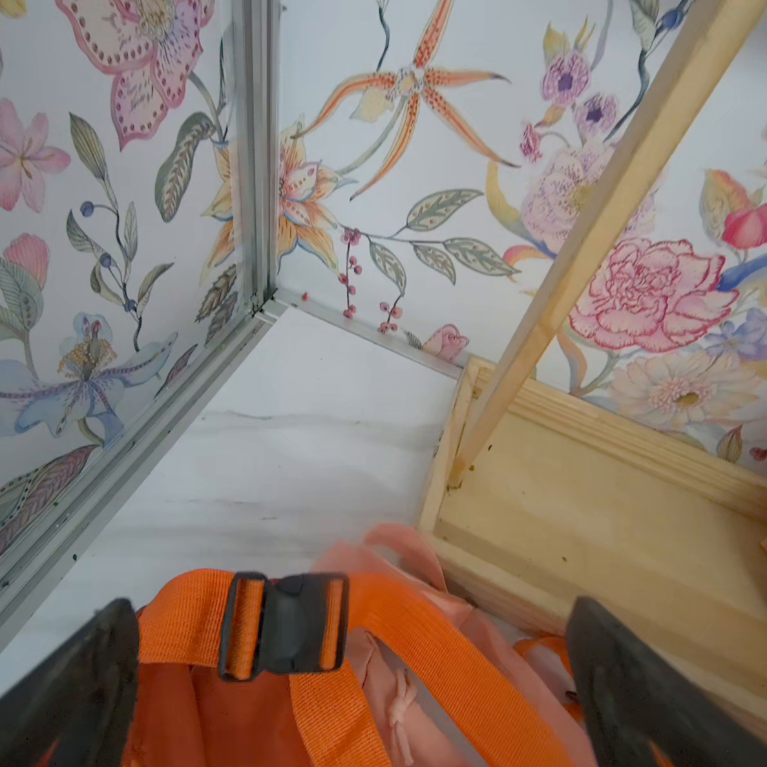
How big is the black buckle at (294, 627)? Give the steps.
Real span: about 6.1 cm
Opposite edges: (220, 627), (347, 628)
Span in pixels = sqrt((347 - 220)^2 + (628 - 627)^2) = 127 px
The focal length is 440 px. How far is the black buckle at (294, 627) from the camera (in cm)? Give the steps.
Depth = focal length * real span / span in pixels = 440 * 6.1 / 127 = 21.1 cm
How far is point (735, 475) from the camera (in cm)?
46.5
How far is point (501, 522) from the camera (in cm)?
43.3
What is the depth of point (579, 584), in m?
0.406
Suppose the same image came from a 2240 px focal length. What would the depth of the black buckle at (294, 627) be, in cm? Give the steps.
Depth = focal length * real span / span in pixels = 2240 * 6.1 / 127 = 107.6 cm
